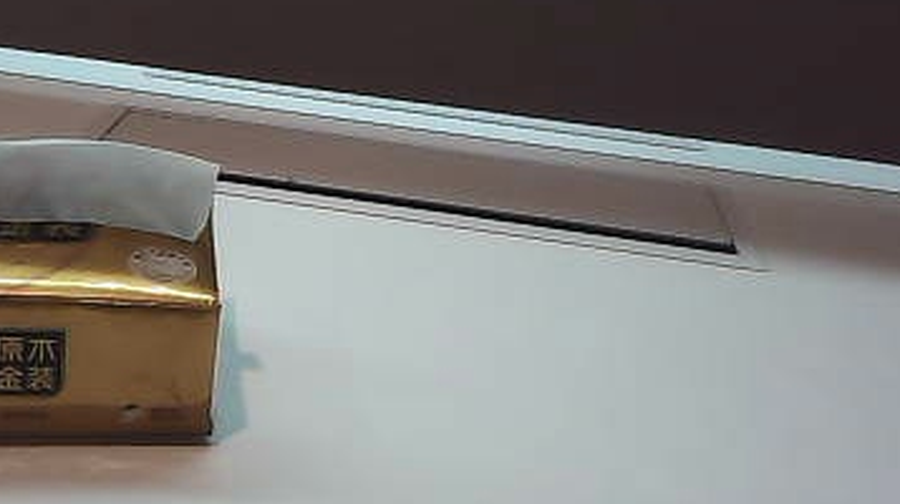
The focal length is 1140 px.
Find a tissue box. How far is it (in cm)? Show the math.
Position in the image: (28, 331)
Edges: (20, 223), (20, 439)
Apparent span = 439 - 223 = 216 px
Real span: about 7.7 cm
Depth = focal length * real span / apparent span = 1140 * 7.7 / 216 = 40.6 cm
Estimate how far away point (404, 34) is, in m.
0.730
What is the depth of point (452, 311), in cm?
53.4
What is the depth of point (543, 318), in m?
0.534
